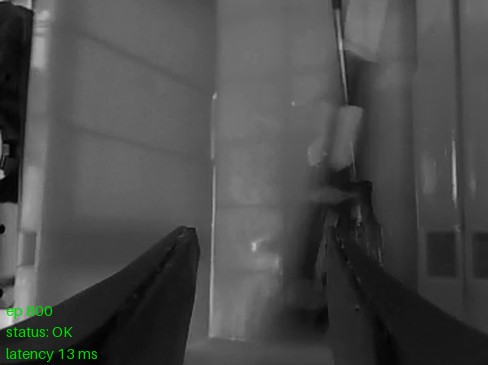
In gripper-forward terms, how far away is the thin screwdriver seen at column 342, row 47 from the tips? 13.5 centimetres.
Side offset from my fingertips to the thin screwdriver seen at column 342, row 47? About 3.4 centimetres to the right, I think.
